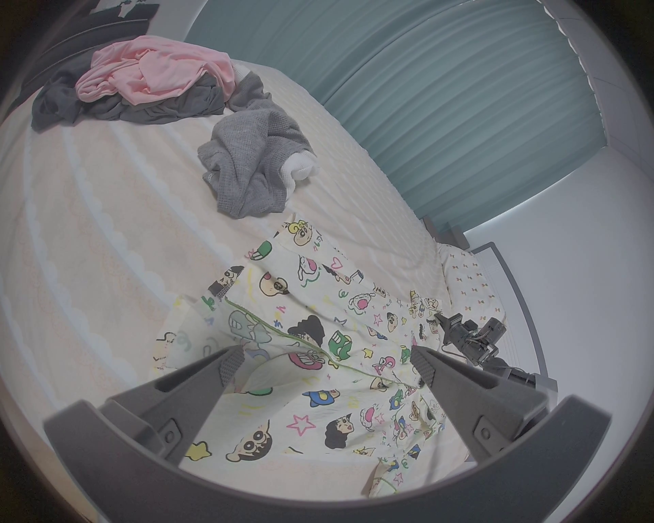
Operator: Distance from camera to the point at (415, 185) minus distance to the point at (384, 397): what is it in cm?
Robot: 110.2
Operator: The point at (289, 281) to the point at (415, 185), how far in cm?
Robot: 154.2
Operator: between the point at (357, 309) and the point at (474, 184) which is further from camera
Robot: point at (474, 184)
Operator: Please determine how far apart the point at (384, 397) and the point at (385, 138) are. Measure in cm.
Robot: 150.8
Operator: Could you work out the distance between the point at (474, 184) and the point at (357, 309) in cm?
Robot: 169.7
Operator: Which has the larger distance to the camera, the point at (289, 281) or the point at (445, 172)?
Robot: point at (445, 172)
